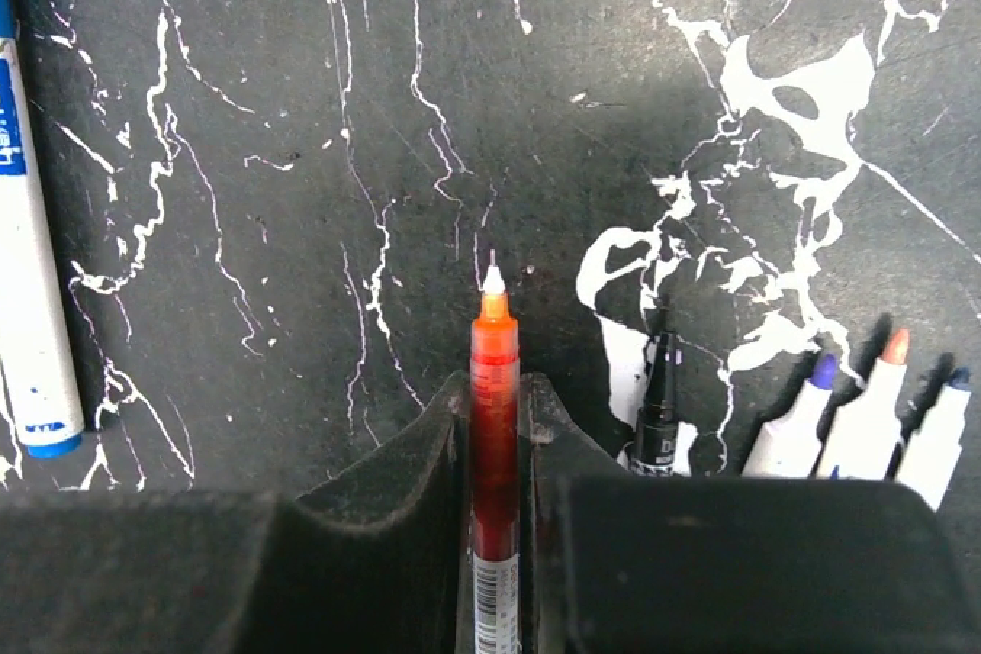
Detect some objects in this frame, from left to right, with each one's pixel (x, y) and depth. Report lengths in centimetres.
black pen: [656, 429]; 14.5 cm
white marker: [788, 445]; 13.7 cm
white marker: [864, 435]; 13.3 cm
white marker: [932, 454]; 13.1 cm

